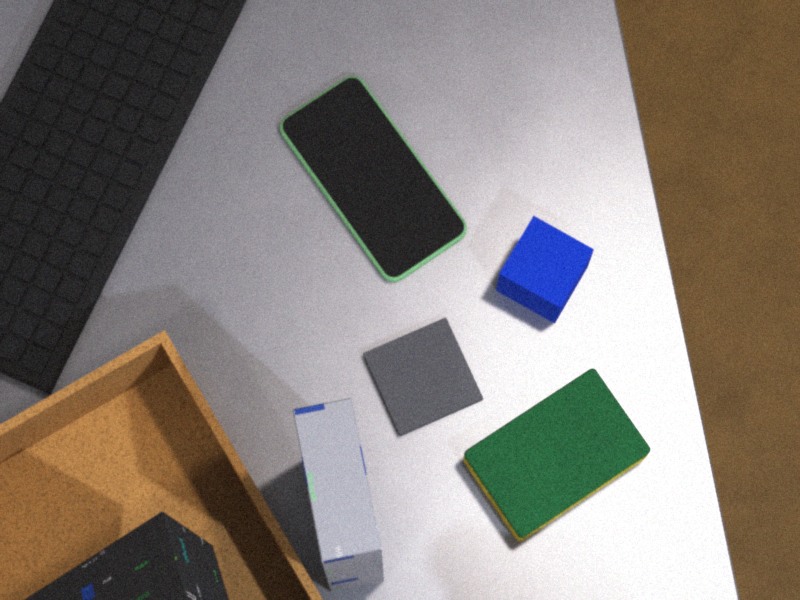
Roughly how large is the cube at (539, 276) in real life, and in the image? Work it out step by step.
Real size: about 6.1 cm
Edge pixels: (523, 305), (564, 233)
Size in pixels = sqrt((564 - 523)^2 + (305 - 233)^2) = 83 px
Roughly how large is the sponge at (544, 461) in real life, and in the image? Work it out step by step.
Real size: about 11.5 cm
Edge pixels: (489, 498), (623, 409)
Size in pixels = sqrt((623 - 489)^2 + (498 - 409)^2) = 161 px
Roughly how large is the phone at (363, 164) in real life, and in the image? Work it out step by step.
Real size: about 15.1 cm
Edge pixels: (315, 97), (431, 259)
Size in pixels = sqrt((431 - 315)^2 + (259 - 97)^2) = 199 px
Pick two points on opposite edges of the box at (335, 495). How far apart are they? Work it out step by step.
Real size: about 3.7 cm
Edge pixels: (310, 501), (369, 489)
Size in pixels = sqrt((369 - 310)^2 + (501 - 489)^2) = 60 px
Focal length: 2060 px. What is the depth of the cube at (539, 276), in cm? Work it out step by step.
Depth = focal length * real size / size in pixels = 2060 * 6.1 / 83 = 151.4 cm
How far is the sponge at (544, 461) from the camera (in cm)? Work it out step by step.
Depth = focal length * real size / size in pixels = 2060 * 11.5 / 161 = 147.1 cm
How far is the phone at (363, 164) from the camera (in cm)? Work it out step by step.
Depth = focal length * real size / size in pixels = 2060 * 15.1 / 199 = 156.3 cm
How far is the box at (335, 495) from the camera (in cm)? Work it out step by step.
Depth = focal length * real size / size in pixels = 2060 * 3.7 / 60 = 127.0 cm
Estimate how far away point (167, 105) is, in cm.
152.0
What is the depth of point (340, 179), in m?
1.515
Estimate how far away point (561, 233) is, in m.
1.462
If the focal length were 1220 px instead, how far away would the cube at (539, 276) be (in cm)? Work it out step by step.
Depth = focal length * real size / size in pixels = 1220 * 6.1 / 83 = 89.7 cm
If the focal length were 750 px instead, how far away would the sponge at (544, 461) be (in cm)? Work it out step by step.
Depth = focal length * real size / size in pixels = 750 * 11.5 / 161 = 53.6 cm
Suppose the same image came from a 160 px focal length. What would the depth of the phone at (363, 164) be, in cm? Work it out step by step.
Depth = focal length * real size / size in pixels = 160 * 15.1 / 199 = 12.1 cm
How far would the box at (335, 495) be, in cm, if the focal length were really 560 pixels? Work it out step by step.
Depth = focal length * real size / size in pixels = 560 * 3.7 / 60 = 34.5 cm
